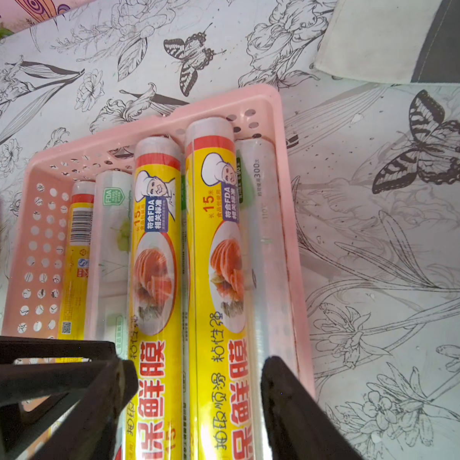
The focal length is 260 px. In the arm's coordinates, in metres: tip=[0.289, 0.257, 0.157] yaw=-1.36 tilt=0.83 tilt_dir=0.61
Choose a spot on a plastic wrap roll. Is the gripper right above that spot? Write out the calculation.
Plastic wrap roll: at (219, 347)
Spot straight below the gripper: (242, 346)
Gap right in the image ~ -0.012 m
Gap up in the image ~ 0.001 m
Image right, in the arm's axes = (cos(yaw), sin(yaw)) = (cos(-1.36), sin(-1.36)) = (0.209, -0.978)
Image up, in the arm's axes = (-sin(yaw), cos(yaw)) = (0.978, 0.209)
Move = gap right * image right + gap up * image up = -0.012 * (0.209, -0.978) + 0.001 * (0.978, 0.209) = (-0.002, 0.012) m
New position = tip + move = (0.289, 0.257) + (-0.002, 0.012) = (0.287, 0.269) m
Length of the move = sqrt((-0.002)**2 + 0.012**2) = 0.012 m
Lined up (within 0.02 m)? 0.012 < 0.02, so yes
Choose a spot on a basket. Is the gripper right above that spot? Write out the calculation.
Basket: at (250, 106)
Spot straight below the gripper: (242, 346)
Gap right in the image ~ 0.014 m
Gap up in the image ~ 0.158 m
Image right, in the arm's axes = (cos(yaw), sin(yaw)) = (cos(-1.36), sin(-1.36)) = (0.209, -0.978)
Image up, in the arm's axes = (-sin(yaw), cos(yaw)) = (0.978, 0.209)
Move = gap right * image right + gap up * image up = 0.014 * (0.209, -0.978) + 0.158 * (0.978, 0.209) = (0.157, 0.019) m
New position = tip + move = (0.289, 0.257) + (0.157, 0.019) = (0.446, 0.276) m
Length of the move = sqrt(0.157**2 + 0.019**2) = 0.158 m
Lined up (within 0.02 m)? 0.158 >= 0.02, so no
